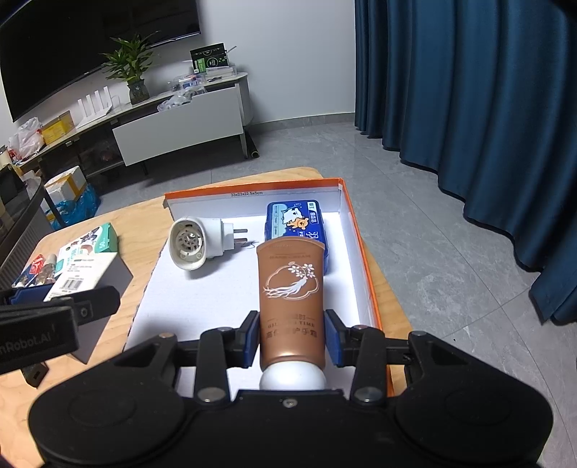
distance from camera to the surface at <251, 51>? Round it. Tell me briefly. The surface at <251, 51> has a depth from the camera of 123 cm.
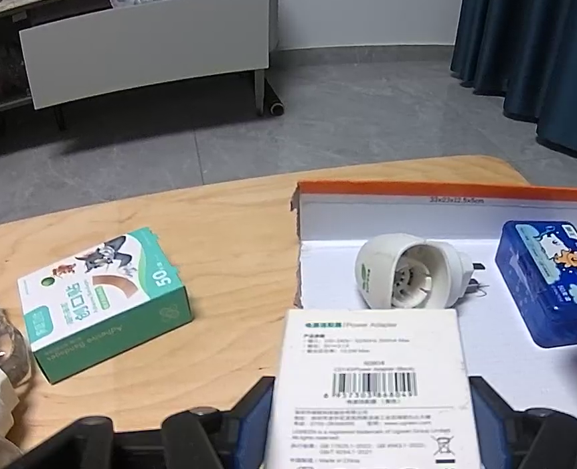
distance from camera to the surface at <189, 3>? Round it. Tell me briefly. The surface at <189, 3> has a depth from the camera of 107 cm.
